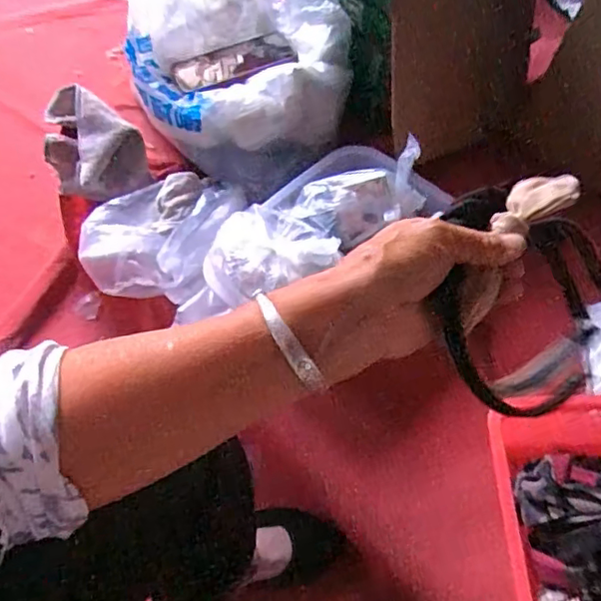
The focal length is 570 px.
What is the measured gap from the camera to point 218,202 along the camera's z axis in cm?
70.1

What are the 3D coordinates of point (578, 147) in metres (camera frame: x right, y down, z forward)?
(0.429, -0.237, 0.842)

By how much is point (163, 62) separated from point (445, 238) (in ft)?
2.132

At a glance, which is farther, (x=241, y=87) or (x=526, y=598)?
(x=241, y=87)

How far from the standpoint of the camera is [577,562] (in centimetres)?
45.1

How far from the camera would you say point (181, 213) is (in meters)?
0.698

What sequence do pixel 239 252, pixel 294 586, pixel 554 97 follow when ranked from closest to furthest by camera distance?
pixel 239 252, pixel 294 586, pixel 554 97

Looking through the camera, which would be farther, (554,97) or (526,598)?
(554,97)

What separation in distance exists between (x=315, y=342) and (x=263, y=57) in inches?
28.44

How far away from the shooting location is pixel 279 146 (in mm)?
723

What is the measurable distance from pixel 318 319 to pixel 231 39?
680mm

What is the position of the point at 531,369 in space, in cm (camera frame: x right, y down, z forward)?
(16.5, 4.9, 39.7)

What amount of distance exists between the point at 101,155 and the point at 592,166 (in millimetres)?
716

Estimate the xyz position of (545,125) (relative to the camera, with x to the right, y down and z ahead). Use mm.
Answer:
(375, -269, 836)

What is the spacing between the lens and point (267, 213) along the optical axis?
651mm

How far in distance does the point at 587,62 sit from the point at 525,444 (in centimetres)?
53.1

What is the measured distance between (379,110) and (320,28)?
150 mm

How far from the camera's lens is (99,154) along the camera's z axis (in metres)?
0.738

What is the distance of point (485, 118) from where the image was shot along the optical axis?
850 mm

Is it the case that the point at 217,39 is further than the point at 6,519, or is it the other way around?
the point at 217,39

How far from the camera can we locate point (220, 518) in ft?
1.439

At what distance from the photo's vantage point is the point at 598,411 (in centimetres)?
56.9

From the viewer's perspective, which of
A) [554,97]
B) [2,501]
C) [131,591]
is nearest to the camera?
[2,501]
